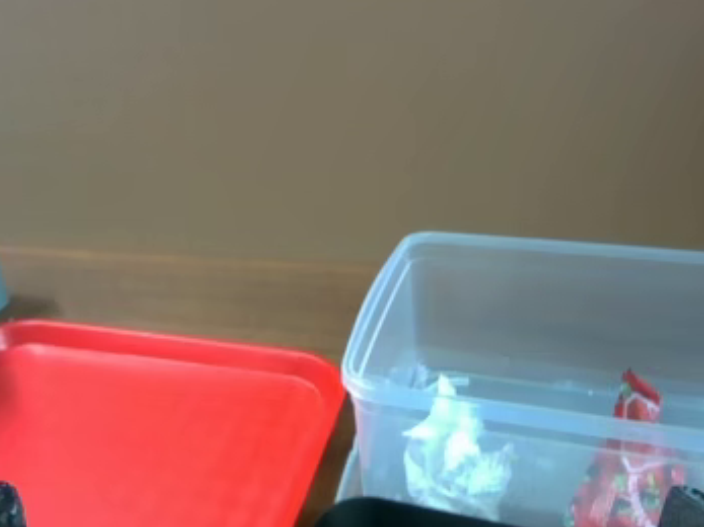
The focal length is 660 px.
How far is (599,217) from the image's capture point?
59.1cm

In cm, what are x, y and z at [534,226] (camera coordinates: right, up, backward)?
(16.6, 3.4, -60.3)

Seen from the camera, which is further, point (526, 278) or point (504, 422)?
point (526, 278)

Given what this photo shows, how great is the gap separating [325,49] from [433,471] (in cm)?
39.5

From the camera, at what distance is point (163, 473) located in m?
0.372

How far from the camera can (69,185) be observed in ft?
2.176

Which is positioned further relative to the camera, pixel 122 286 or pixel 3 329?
pixel 122 286

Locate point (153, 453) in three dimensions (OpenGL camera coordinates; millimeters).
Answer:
(-119, -113, -388)

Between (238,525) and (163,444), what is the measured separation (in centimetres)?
8.5

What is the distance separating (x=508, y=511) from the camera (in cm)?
29.0

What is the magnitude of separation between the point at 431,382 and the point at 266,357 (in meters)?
0.116

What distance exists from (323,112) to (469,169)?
14.0 centimetres

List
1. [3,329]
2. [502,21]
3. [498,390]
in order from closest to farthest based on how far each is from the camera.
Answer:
[498,390] → [3,329] → [502,21]

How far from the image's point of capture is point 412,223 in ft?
2.038

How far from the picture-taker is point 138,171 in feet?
2.113

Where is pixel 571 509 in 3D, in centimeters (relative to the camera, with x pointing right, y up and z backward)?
(9.3, -10.4, -27.7)

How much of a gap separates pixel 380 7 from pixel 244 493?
0.396 metres

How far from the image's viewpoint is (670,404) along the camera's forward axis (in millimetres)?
419

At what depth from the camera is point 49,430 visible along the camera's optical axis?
0.407m

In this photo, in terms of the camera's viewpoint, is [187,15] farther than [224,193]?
No

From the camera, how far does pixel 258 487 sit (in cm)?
36.3

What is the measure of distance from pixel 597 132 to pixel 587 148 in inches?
0.61

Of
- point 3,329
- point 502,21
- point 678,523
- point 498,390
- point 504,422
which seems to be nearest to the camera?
point 678,523
